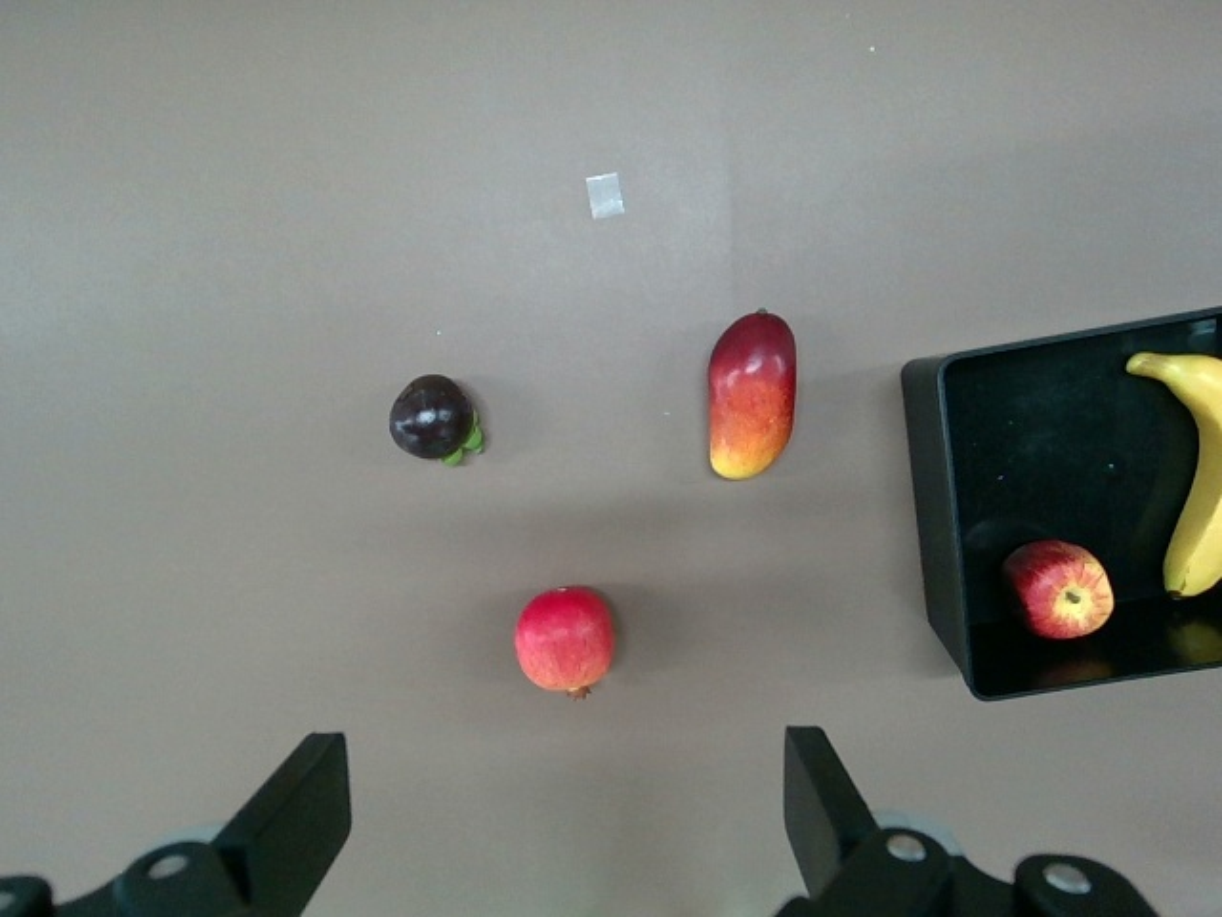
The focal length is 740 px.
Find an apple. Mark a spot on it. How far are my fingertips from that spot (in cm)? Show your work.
Where the fingertips would meet: pixel (570, 746), depth ≈ 16.4 cm
Apple: pixel (1058, 581), depth ≈ 52.7 cm
Ahead = object depth − fingertip depth = 52.7 − 16.4 = 36.3 cm
Right of the fingertips ≈ 32.7 cm
Down from the fingertips ≈ 2.0 cm
Distance = √(ahead² + right² + down²) = √(36.3² + 32.7² + 2.0²) = 48.9 cm
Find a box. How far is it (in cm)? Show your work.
Position in the image: (1037, 440)
Edge pixels: (1060, 337), (1098, 681)
Apparent span = √((1098 − 1060)² + (681 − 337)²) = 346 px
True span ≈ 25.0 cm
Depth = focal length × true span / apparent span = 740 × 25.0 / 346 = 53.5 cm
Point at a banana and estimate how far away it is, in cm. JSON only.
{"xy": [1190, 373], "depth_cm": 53.2}
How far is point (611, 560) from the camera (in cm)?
59.7
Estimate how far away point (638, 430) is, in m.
0.58
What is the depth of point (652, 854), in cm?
64.8
